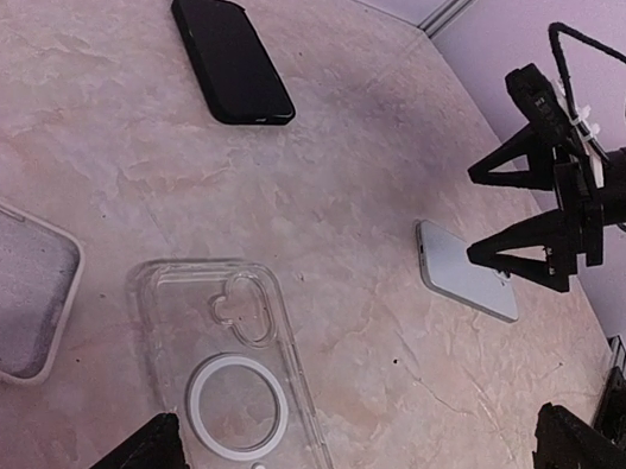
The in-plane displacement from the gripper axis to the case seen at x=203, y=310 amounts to 8.0 centimeters left and 4.3 centimeters down.
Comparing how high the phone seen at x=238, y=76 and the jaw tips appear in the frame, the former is higher.
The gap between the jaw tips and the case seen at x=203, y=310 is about 14.1 centimeters.
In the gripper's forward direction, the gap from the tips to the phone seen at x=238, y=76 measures 26.4 centimeters.
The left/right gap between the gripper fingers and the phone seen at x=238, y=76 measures 9.0 centimeters left.
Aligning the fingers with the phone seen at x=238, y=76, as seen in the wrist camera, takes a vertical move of 6.2 centimeters up.
